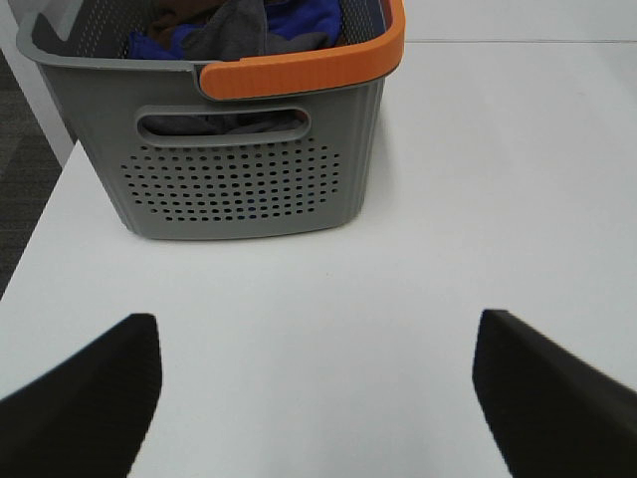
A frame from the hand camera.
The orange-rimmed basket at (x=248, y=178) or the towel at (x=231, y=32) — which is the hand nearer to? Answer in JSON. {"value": "orange-rimmed basket"}
